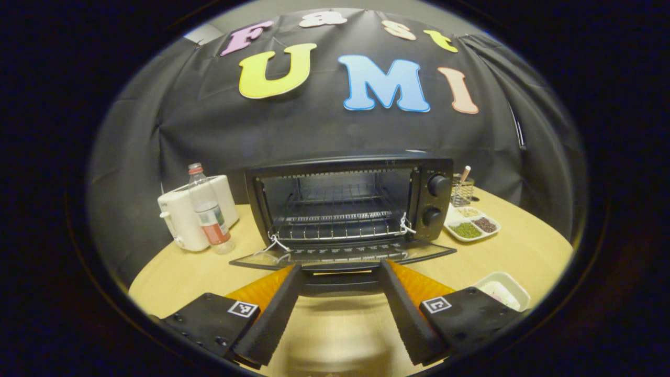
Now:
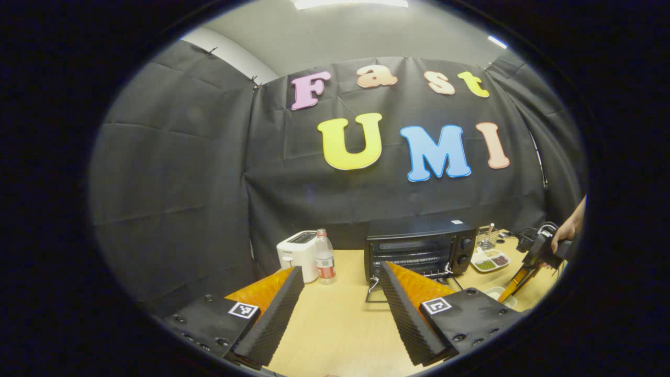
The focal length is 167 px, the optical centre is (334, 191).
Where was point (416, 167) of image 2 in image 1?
[356, 94]
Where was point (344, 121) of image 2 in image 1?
[271, 53]
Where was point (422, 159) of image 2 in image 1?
[364, 87]
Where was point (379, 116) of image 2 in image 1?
[313, 45]
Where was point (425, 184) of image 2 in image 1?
[369, 115]
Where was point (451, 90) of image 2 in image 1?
[411, 37]
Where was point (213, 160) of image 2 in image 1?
[134, 117]
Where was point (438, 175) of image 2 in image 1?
[386, 105]
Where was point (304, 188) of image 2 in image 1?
[213, 129]
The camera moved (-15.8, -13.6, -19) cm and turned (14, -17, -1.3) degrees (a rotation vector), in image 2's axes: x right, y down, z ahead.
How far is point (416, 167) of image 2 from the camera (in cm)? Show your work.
In image 1: (356, 94)
Lens distortion: too large to triangulate
Depth by eye: about 77.0 cm
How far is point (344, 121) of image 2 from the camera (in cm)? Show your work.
In image 1: (271, 53)
Lens distortion: too large to triangulate
Depth by eye: about 87.4 cm
